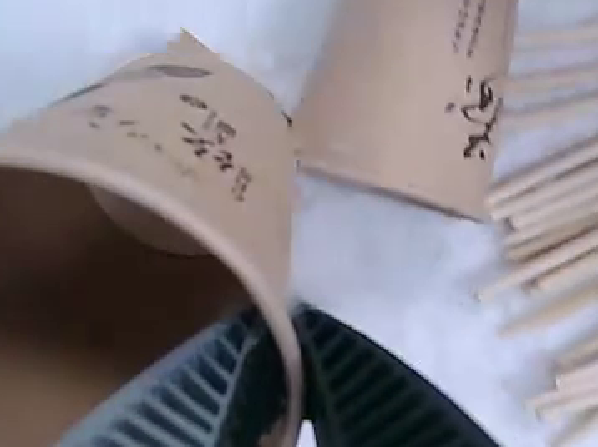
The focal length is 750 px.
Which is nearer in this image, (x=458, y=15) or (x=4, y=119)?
(x=458, y=15)

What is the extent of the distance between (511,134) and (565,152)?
20 mm

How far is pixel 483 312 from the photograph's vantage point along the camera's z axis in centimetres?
27.7

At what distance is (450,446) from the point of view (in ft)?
0.32

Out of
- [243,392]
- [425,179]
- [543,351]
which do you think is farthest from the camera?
[543,351]

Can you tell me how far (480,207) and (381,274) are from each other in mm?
67

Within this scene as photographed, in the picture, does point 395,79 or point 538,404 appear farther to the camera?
point 538,404

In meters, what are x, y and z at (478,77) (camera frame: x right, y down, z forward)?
(0.053, -0.043, 0.219)

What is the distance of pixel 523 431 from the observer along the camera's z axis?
27.7 centimetres

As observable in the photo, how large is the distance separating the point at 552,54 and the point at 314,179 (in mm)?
97

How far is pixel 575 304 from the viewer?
0.27 m

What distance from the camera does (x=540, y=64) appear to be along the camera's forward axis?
0.27 metres

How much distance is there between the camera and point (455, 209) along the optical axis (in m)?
0.22

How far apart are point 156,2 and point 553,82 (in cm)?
15.3

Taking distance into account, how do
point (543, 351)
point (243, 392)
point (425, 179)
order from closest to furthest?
1. point (243, 392)
2. point (425, 179)
3. point (543, 351)

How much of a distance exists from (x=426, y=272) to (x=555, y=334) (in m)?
0.05

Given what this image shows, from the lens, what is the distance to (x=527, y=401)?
0.905 ft

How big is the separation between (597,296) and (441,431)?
0.604ft

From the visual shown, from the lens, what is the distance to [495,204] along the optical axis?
0.882 ft

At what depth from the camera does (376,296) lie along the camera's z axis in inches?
11.21

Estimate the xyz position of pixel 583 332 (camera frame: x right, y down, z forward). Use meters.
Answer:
(0.102, 0.039, 0.269)

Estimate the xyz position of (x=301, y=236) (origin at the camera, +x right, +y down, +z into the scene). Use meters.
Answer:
(0.001, 0.005, 0.289)

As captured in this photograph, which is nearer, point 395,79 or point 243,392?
point 243,392
